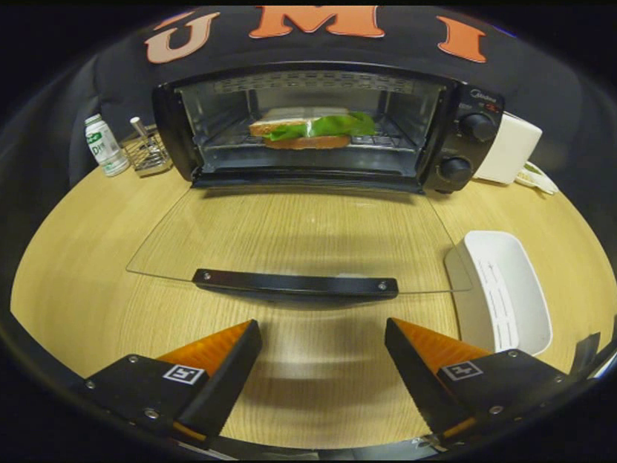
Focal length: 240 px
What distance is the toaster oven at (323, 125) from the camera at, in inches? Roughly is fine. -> about 9 inches
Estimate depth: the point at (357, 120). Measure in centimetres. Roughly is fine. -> about 22 centimetres
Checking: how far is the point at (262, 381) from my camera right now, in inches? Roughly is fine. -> about 6 inches
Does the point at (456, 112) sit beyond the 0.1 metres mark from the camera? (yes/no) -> yes
